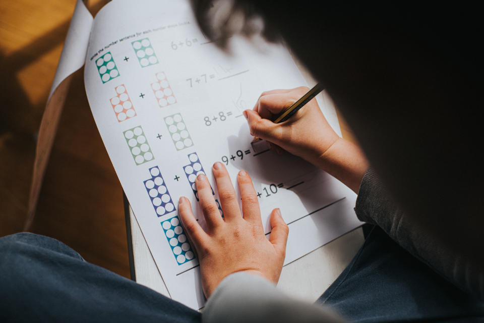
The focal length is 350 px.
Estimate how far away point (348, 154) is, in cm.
41.3
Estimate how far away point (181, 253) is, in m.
0.370
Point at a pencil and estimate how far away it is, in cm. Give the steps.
Position in the image: (296, 106)
Opposite edges: (252, 142), (322, 85)
Size in the image = √((322 - 252)² + (142 - 85)²) = 90 px
True size ≈ 9.5 cm
Depth = focal length × true size / size in the image = 350 × 9.5 / 90 = 36.9 cm
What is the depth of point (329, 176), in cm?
42.8
